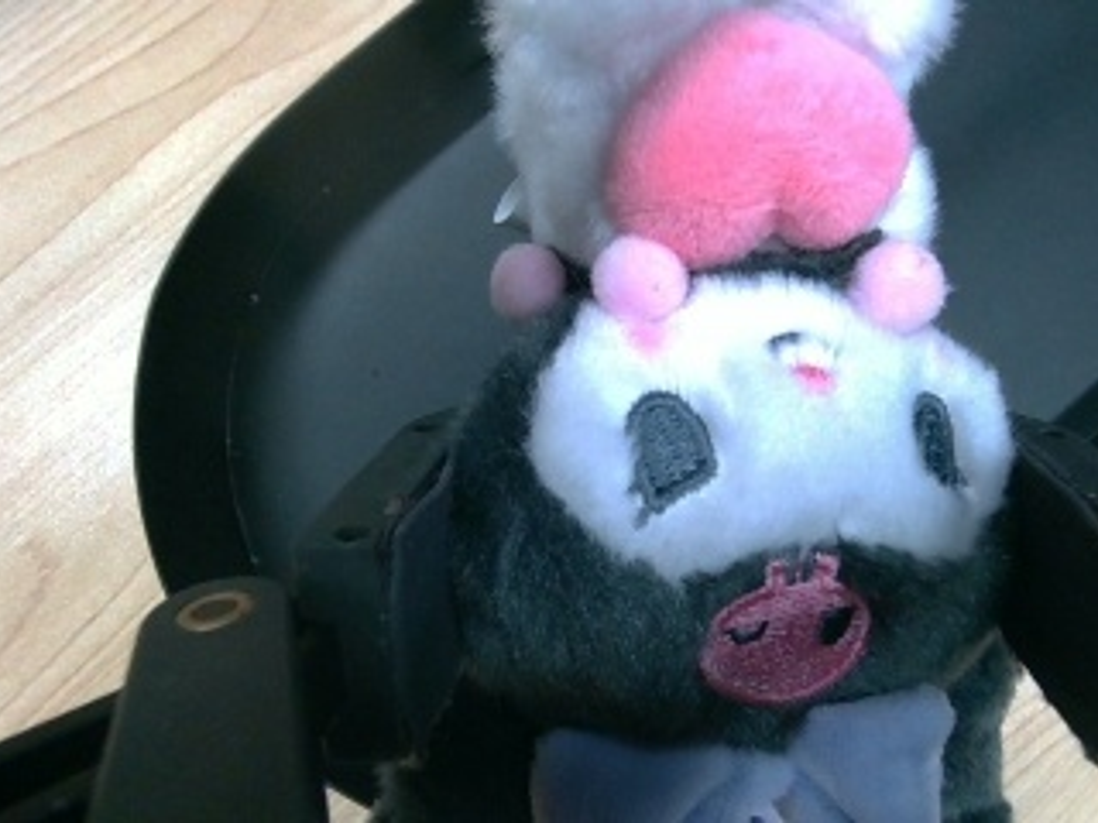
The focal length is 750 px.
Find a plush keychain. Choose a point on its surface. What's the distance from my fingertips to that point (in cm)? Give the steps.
Where the fingertips would meet: at (722, 461), depth: about 11.4 cm
Plush keychain: at (732, 454), depth: about 6.3 cm
Ahead = object depth - fingertip depth = 6.3 - 11.4 = -5.1 cm
Right of the fingertips: about -0.3 cm
Down from the fingertips: about -0.4 cm
Straight-line distance = sqrt(ahead^2 + right^2 + down^2) = sqrt((-5.1)^2 + (-0.3)^2 + (-0.4)^2) = 5.1 cm
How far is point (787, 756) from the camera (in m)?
0.071
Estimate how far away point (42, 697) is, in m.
0.156
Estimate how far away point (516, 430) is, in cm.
6.7
